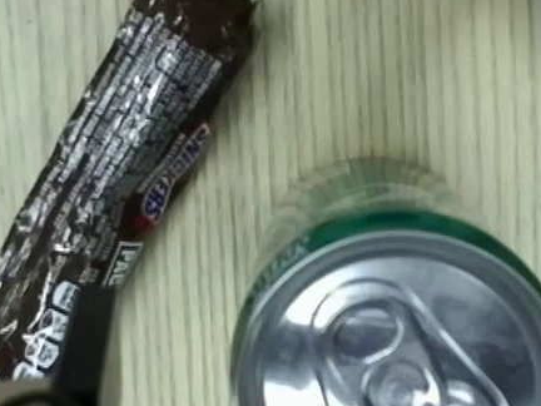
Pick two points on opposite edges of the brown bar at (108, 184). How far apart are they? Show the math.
Physical size ≈ 3.4 cm
Opposite edges: (51, 154), (163, 214)
Size in pixels = √((163 - 51)² + (214 - 154)²) = 127 px
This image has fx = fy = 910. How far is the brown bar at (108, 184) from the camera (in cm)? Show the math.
Depth = focal length · physical size / size in pixels = 910 · 3.4 / 127 = 24.4 cm
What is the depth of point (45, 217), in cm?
22.9
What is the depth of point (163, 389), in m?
0.263
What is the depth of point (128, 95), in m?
0.220
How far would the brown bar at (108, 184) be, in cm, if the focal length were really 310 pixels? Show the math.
Depth = focal length · physical size / size in pixels = 310 · 3.4 / 127 = 8.3 cm
